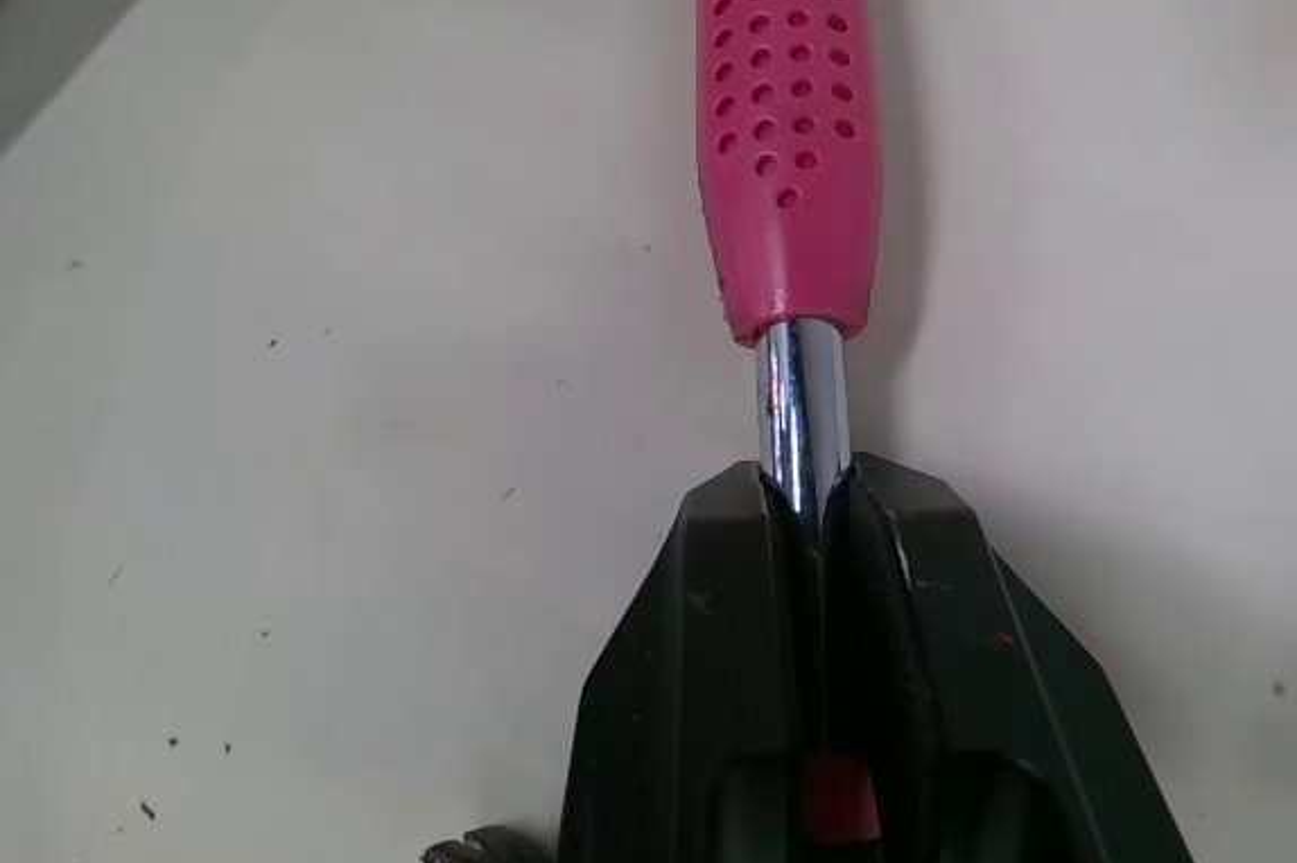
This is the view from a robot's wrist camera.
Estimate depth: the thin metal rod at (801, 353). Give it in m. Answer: Relative to the camera, the thin metal rod at (801, 353) sits at a depth of 0.095 m.
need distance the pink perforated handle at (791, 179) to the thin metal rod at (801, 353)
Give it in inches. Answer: The straight-line distance between the pink perforated handle at (791, 179) and the thin metal rod at (801, 353) is 0.8 in.
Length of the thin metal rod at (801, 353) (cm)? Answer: The real-world length of the thin metal rod at (801, 353) comes to approximately 2.2 cm.
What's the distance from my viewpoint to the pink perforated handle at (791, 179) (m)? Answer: The z-distance from the camera to the pink perforated handle at (791, 179) is 0.099 m.
